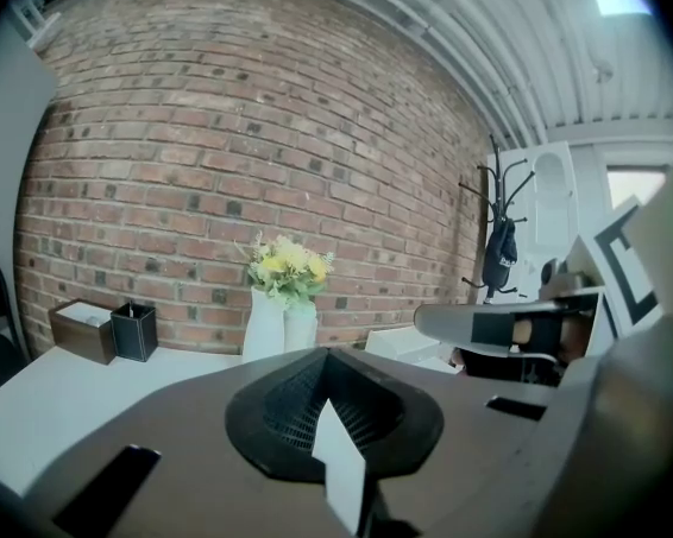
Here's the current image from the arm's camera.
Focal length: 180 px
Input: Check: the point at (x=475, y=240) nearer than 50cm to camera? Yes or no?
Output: no
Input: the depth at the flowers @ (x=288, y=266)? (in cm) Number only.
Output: 31.5
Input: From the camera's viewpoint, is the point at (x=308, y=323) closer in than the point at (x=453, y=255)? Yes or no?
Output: yes
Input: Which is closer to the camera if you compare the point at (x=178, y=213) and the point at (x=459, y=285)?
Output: point at (x=178, y=213)
